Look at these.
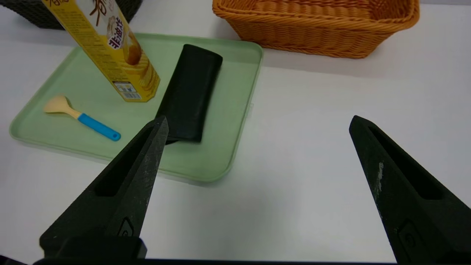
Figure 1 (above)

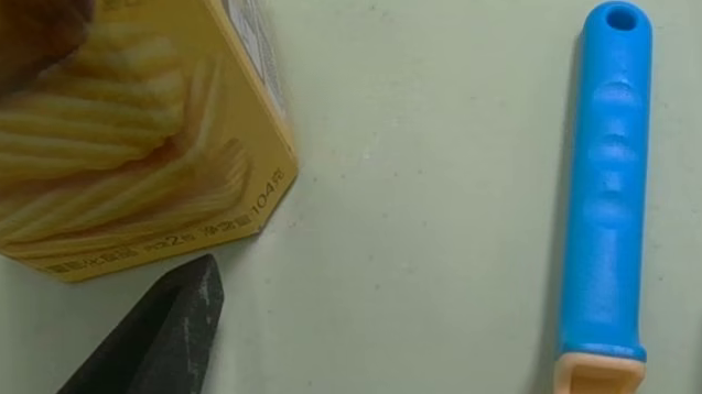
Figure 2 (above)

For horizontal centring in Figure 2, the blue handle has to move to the left.
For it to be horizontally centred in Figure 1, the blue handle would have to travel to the right.
